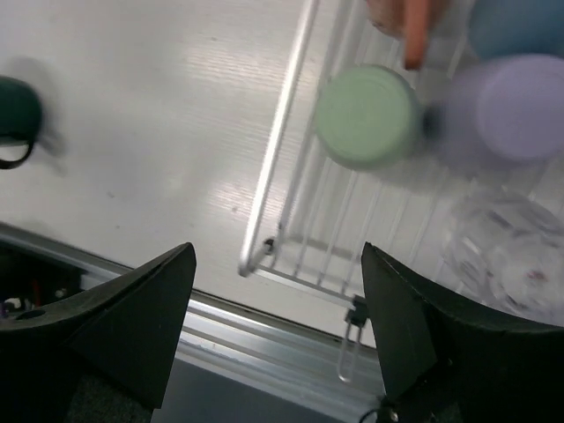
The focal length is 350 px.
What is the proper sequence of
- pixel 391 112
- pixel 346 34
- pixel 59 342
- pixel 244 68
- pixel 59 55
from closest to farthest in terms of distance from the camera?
pixel 59 342, pixel 391 112, pixel 346 34, pixel 244 68, pixel 59 55

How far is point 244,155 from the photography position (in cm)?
37.3

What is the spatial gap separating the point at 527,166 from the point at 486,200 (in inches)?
5.89

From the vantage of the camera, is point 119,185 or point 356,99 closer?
point 356,99

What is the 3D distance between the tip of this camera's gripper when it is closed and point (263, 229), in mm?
236

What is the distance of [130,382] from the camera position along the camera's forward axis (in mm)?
91

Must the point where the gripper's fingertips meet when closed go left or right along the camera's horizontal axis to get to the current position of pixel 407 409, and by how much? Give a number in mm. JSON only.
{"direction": "right", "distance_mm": 37}

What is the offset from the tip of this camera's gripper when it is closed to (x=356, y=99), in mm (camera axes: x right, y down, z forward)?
(42, -79, 41)

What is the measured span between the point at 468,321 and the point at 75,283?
50.7cm

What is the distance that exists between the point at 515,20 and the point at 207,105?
280 millimetres

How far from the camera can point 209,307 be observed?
41.8cm

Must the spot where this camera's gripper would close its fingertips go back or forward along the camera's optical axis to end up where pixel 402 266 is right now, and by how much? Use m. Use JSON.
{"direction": "back", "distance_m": 0.032}

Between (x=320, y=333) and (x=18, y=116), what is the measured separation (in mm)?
431

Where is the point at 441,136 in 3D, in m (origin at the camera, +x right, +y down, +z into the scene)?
(0.100, -0.048, 0.227)

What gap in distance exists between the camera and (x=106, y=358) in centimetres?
7.9

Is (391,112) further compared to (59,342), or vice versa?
(391,112)

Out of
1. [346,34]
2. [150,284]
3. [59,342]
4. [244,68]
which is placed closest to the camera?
[59,342]

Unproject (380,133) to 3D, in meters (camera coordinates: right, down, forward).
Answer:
(0.050, -0.042, 0.190)

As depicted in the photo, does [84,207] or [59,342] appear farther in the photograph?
[84,207]

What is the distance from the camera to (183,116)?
38.2 cm

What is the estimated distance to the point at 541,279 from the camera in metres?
0.205

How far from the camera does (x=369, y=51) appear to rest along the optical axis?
32.3 cm

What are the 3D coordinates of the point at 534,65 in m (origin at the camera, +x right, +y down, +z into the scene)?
(0.121, -0.071, 0.169)

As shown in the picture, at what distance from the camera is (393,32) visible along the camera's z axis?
0.258 metres

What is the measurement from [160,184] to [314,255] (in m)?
0.196

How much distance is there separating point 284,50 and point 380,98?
0.627 ft

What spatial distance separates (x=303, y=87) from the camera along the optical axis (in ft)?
1.131
